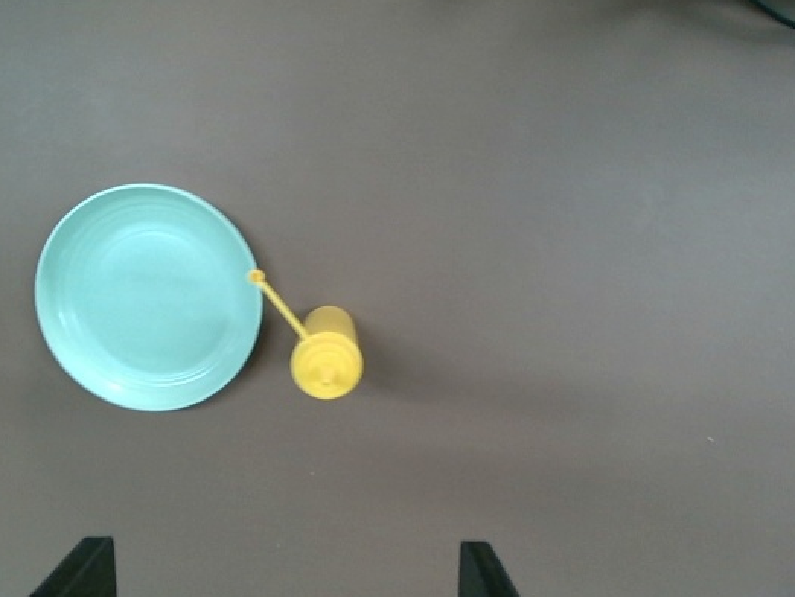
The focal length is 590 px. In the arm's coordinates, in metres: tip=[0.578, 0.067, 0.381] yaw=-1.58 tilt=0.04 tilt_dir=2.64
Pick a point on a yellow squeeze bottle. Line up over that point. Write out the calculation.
Yellow squeeze bottle: at (325, 360)
Going straight down, the gripper lands at: (317, 377)
Offset right in the picture ≈ 0.005 m
Offset up in the picture ≈ 0.011 m
Picture right, in the arm's axes = (cos(yaw), sin(yaw)) = (cos(-1.58), sin(-1.58)) = (-0.009, -1.000)
Picture up, in the arm's axes = (-sin(yaw), cos(yaw)) = (1.000, -0.009)
Move = offset right × picture right + offset up × picture up = 0.005 × (-0.009, -1.000) + 0.011 × (1.000, -0.009) = (0.011, -0.005) m
Target = tip + move = (0.578, 0.067) + (0.011, -0.005) = (0.589, 0.062) m
Distance to move = √(0.011² + (-0.005)²) = 0.012 m
Lined up already (within 0.02 m)? 0.012 < 0.02, so yes
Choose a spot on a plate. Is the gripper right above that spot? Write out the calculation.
Plate: at (150, 309)
Going straight down, the gripper lands at: (317, 377)
Offset right in the picture ≈ -0.156 m
Offset up in the picture ≈ 0.032 m
Picture right, in the arm's axes = (cos(yaw), sin(yaw)) = (cos(-1.58), sin(-1.58)) = (-0.009, -1.000)
Picture up, in the arm's axes = (-sin(yaw), cos(yaw)) = (1.000, -0.009)
Move = offset right × picture right + offset up × picture up = -0.156 × (-0.009, -1.000) + 0.032 × (1.000, -0.009) = (0.033, 0.156) m
Target = tip + move = (0.578, 0.067) + (0.033, 0.156) = (0.611, 0.223) m
Distance to move = √(0.033² + 0.156²) = 0.159 m
Lined up (within 0.02 m)? 0.159 ≥ 0.02, so no
